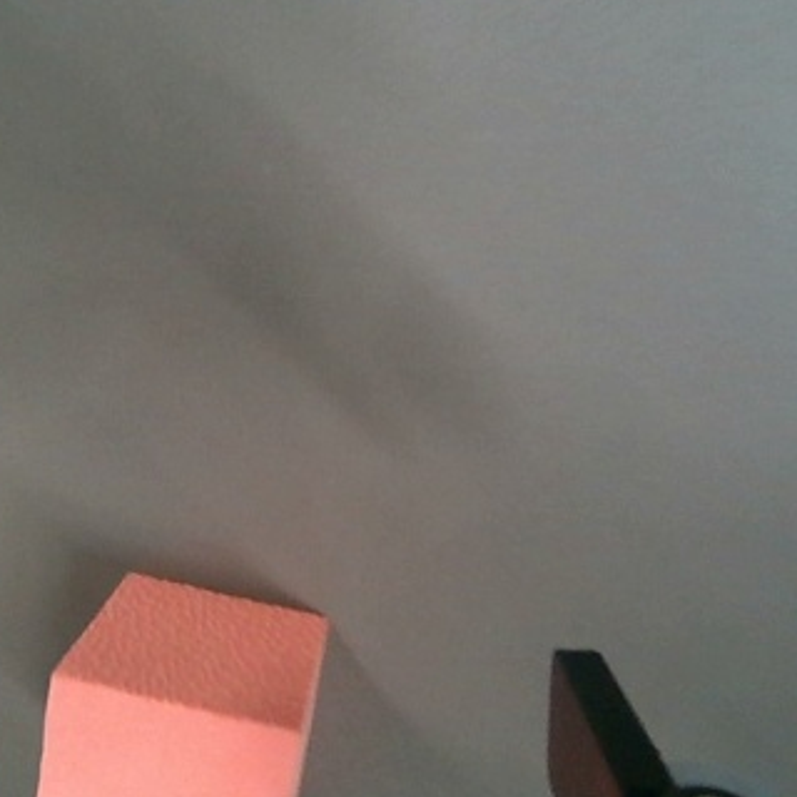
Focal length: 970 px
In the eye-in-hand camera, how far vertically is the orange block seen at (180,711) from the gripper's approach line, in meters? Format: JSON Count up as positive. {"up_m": -0.025}
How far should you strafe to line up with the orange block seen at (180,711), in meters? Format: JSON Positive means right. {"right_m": -0.023}
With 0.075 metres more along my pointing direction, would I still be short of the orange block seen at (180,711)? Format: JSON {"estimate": false}
